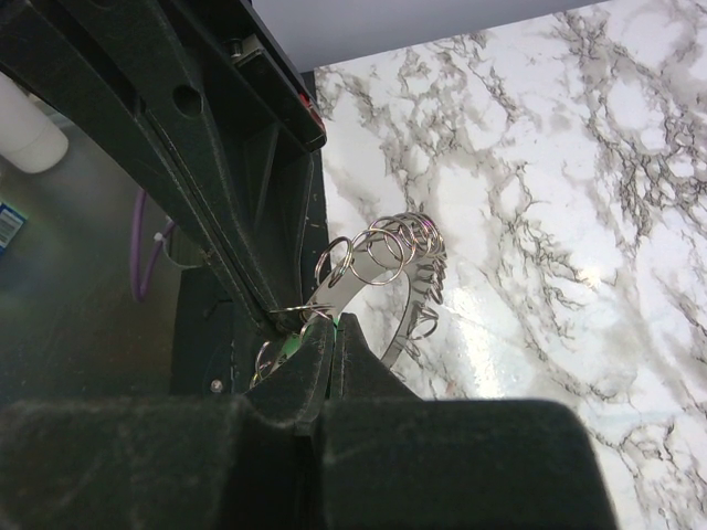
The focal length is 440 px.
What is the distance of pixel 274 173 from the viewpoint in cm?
17.7

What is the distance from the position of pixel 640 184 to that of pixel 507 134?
0.470 ft

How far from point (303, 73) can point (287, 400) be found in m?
0.617

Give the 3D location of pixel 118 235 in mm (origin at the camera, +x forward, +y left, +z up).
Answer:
(511, 282, 38)

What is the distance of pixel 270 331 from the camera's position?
0.147 m

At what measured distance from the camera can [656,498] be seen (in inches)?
11.69

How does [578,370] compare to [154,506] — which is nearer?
[154,506]

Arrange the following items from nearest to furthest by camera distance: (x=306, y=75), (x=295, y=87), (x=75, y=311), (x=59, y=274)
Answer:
(x=295, y=87) → (x=75, y=311) → (x=59, y=274) → (x=306, y=75)

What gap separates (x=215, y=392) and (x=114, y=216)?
11.05 inches

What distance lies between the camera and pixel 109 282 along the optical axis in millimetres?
478

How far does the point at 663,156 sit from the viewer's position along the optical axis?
1.423ft

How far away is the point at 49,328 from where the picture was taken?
1.515 feet

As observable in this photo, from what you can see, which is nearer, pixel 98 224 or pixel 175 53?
pixel 175 53

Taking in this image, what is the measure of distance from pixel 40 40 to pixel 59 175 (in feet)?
1.897

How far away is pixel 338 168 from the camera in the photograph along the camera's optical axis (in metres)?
0.505

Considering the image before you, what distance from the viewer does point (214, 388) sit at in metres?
0.392

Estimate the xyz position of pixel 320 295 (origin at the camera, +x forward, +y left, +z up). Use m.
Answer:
(0.156, 0.013, -0.010)

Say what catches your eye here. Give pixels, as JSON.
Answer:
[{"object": "pale green key", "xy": [292, 345]}, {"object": "keyring", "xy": [381, 282]}]
